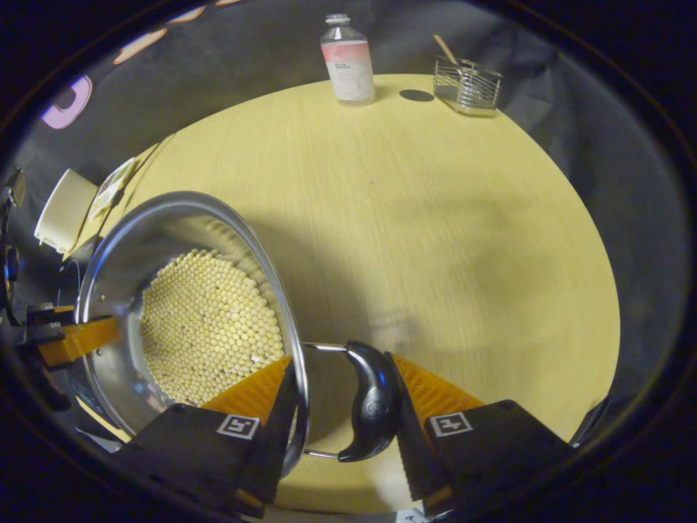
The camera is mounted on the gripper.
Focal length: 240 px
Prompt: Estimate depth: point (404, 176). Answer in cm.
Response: 21.3 cm

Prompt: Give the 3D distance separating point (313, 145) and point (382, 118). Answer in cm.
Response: 10.8 cm

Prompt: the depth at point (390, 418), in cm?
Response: 8.8 cm

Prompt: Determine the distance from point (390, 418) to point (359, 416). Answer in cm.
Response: 1.5 cm

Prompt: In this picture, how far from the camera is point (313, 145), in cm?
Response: 24.8 cm

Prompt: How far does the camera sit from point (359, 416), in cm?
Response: 9.1 cm

